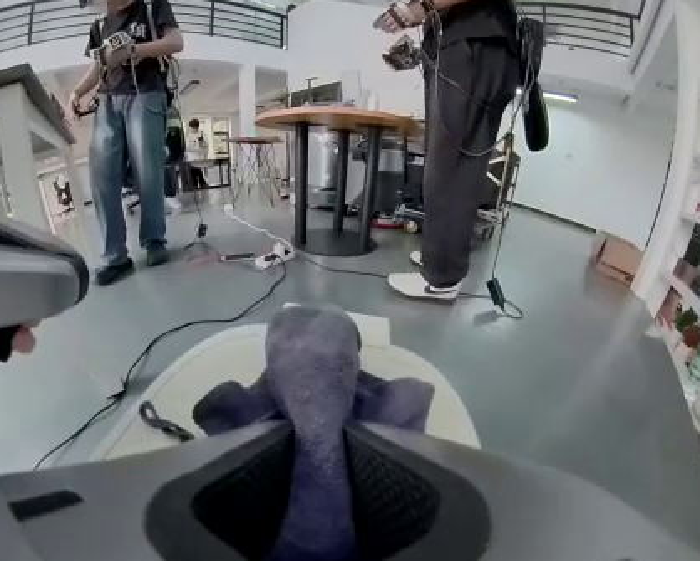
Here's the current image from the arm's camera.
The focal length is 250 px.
Say the depth of the purple cloth at pixel 312,364. Answer: In camera coordinates, the purple cloth at pixel 312,364 has a depth of 10.3cm.
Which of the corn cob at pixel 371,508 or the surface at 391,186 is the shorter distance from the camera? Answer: I can't see the corn cob here.
